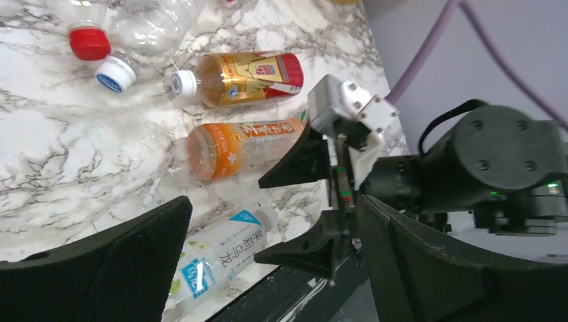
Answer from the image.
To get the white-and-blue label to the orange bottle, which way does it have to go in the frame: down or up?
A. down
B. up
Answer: B
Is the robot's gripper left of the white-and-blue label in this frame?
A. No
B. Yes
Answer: A
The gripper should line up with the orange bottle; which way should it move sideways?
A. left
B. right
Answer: A
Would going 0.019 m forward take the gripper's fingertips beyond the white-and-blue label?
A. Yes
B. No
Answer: B
